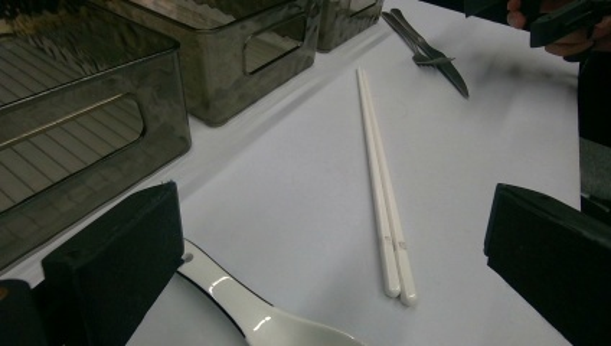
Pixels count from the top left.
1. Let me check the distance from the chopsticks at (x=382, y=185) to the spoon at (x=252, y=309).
12.3 centimetres.
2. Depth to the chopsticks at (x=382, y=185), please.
22.6 centimetres.
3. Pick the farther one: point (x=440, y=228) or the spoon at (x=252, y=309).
Point (x=440, y=228).
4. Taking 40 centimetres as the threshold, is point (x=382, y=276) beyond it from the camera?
No.
